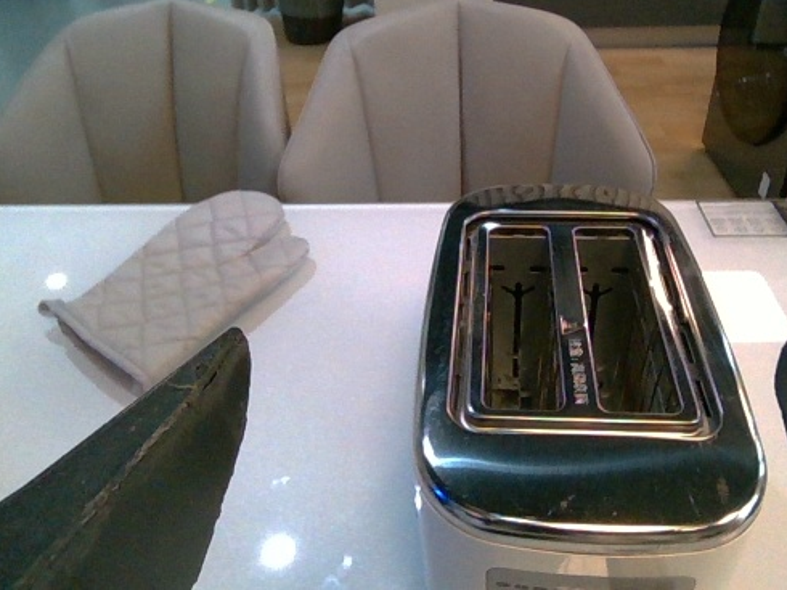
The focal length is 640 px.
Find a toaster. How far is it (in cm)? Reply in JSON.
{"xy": [588, 463], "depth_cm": 25.5}
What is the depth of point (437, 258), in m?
0.374
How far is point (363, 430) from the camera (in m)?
0.500
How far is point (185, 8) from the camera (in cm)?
94.5
